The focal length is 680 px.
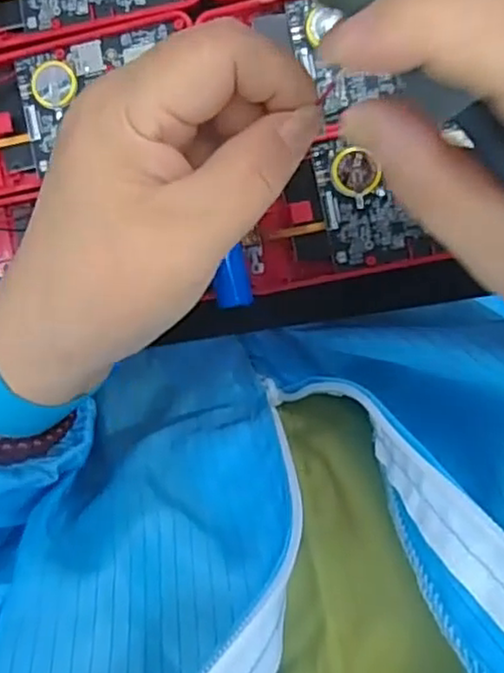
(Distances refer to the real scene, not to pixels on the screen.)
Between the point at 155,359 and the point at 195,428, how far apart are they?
0.253 feet

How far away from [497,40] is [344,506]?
6.57 inches

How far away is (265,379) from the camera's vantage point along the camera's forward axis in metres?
0.30

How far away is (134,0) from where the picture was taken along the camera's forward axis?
0.28 meters

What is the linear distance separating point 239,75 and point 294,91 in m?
0.02

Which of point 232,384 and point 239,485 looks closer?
point 239,485

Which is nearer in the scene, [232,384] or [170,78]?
[170,78]

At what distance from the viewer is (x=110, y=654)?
0.643ft

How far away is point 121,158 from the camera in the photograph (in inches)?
6.77

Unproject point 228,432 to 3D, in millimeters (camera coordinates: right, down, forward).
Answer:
(-10, 36, 267)

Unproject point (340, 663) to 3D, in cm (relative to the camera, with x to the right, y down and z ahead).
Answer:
(2.3, 9.0, 20.3)

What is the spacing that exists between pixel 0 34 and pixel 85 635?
0.25 metres

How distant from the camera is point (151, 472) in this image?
0.26m

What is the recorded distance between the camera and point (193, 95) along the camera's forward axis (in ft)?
0.56

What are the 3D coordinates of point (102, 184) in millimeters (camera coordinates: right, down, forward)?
(-40, -41, 174)

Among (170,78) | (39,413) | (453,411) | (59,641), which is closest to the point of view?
(170,78)

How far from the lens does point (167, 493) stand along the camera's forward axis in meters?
0.25

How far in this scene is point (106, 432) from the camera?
31.9 cm

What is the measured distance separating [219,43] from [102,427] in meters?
0.20

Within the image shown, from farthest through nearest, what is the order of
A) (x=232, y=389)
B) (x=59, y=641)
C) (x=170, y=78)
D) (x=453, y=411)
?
1. (x=232, y=389)
2. (x=453, y=411)
3. (x=59, y=641)
4. (x=170, y=78)

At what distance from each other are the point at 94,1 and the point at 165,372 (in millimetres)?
177

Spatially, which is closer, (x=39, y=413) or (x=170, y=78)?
(x=170, y=78)

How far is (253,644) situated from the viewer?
7.17 inches
